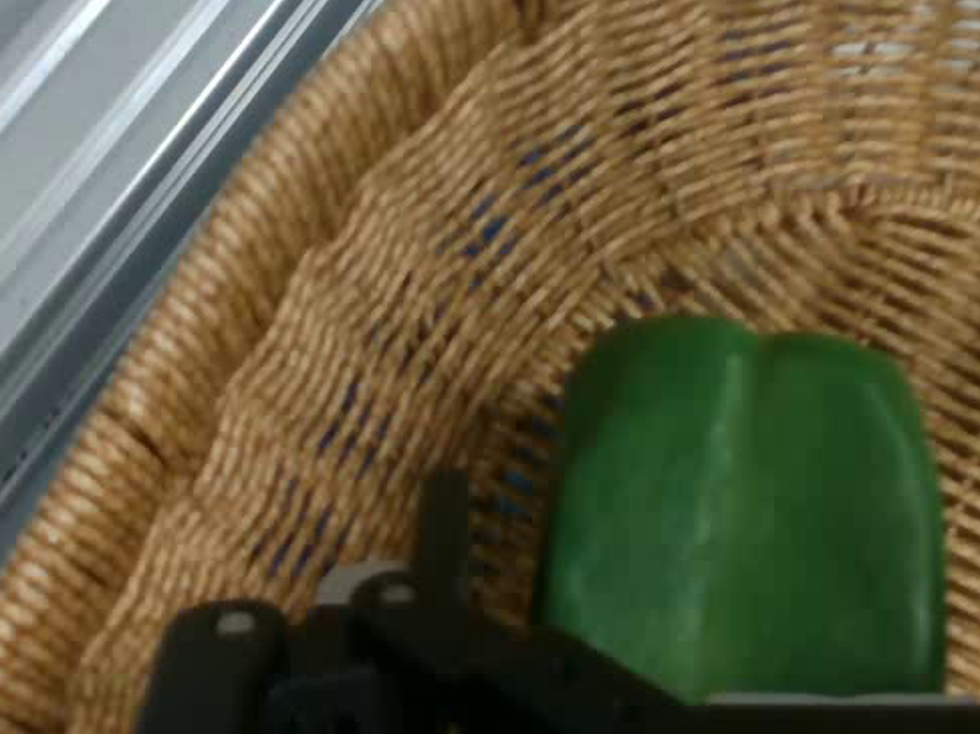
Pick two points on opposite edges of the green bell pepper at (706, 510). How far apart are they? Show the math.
True span ≈ 5.6 cm
Opposite edges: (551, 510), (940, 510)
Apparent span = 940 - 551 = 389 px
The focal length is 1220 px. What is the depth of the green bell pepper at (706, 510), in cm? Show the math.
Distance = focal length * true span / apparent span = 1220 * 5.6 / 389 = 17.6 cm
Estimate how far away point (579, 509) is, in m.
0.177
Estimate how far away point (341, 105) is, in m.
0.192
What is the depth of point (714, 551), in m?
0.173
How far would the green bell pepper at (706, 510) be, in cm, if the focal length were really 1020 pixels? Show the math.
Distance = focal length * true span / apparent span = 1020 * 5.6 / 389 = 14.7 cm
